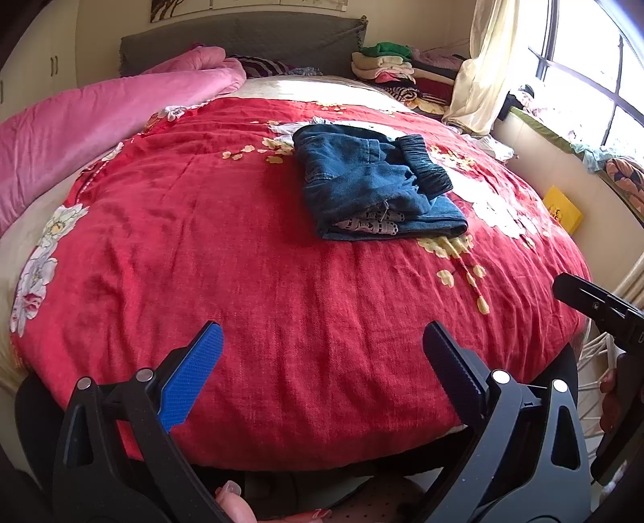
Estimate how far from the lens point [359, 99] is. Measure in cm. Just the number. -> 82.0
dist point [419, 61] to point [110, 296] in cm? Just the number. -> 213.1
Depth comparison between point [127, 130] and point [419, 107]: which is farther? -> point [419, 107]
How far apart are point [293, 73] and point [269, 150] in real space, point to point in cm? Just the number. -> 162.5
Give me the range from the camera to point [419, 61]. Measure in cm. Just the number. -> 133.7
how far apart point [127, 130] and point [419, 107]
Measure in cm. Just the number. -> 170.4
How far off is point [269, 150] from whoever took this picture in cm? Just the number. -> 33.6
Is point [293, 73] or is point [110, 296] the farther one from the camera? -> point [293, 73]
